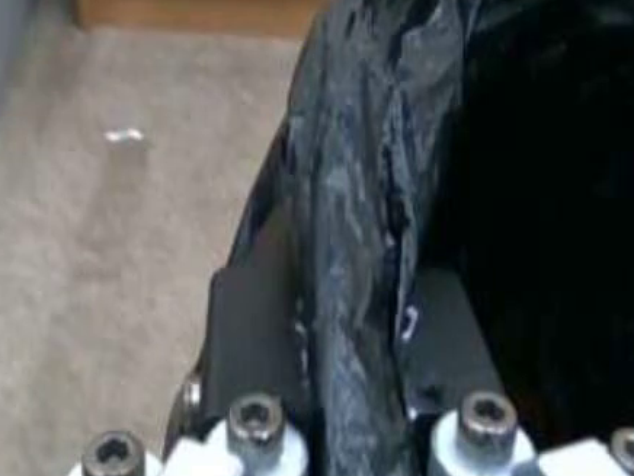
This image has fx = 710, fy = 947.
What margin of depth does the spot at pixel column 3, row 61 have over the spot at pixel column 439, row 82? I need it in centimetres. No need to be exact. Spell it out.
Answer:
Sixty-six centimetres
Compare the depth of the spot at pixel column 73, row 143 and the spot at pixel column 32, row 252. Which is farther?
Answer:
The spot at pixel column 73, row 143
Distance from camera: which is greater, the spot at pixel column 73, row 245 or the spot at pixel column 442, row 453?
Answer:
The spot at pixel column 73, row 245
In this image, is the spot at pixel column 534, row 63 over 9 centimetres away from the camera? Reply YES or NO.
Answer:
YES
Judging from the image, how far is the spot at pixel column 32, row 252 from the spot at pixel column 3, row 61? I need it in centimetres. No need to be exact. Spell it out.
Answer:
Twenty-four centimetres
How far does the spot at pixel column 73, row 143 sit from the spot at pixel column 439, row 82? I need it in centimetres. No need to be exact. Spell it out.
Answer:
Seventy centimetres
